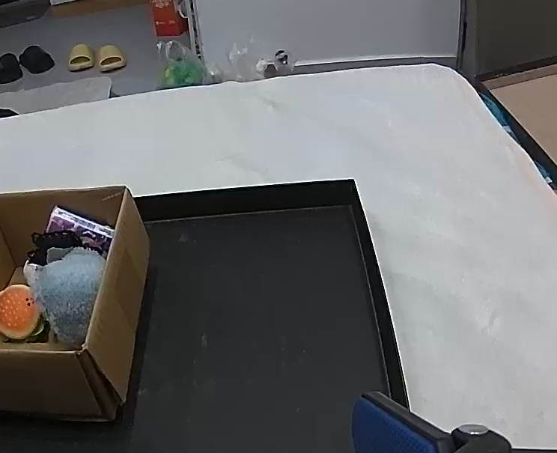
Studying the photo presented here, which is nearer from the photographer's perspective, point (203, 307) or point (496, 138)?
point (203, 307)

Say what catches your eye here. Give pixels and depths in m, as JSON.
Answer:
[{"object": "box", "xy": [22, 366], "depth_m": 0.364}, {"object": "blue plush", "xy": [68, 295], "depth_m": 0.430}]

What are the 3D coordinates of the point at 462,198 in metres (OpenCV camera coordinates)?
(0.220, -0.035, 0.637)

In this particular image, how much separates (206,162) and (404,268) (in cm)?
30.7

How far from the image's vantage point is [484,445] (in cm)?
8.5

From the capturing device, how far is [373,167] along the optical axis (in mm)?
696

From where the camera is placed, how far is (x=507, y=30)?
2.954 ft

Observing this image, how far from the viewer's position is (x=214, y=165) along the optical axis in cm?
72.0

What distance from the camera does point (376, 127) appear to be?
768mm

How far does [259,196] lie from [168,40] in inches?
75.91

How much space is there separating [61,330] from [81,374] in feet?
0.260

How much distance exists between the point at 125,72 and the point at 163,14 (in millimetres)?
403

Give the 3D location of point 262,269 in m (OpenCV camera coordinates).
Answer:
(-0.016, 0.043, 0.557)

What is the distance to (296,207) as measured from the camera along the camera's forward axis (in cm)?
62.2

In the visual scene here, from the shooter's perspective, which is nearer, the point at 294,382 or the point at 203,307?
the point at 294,382

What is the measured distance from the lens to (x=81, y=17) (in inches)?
106.42

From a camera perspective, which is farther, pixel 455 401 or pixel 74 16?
pixel 74 16

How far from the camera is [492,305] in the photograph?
1.669 ft
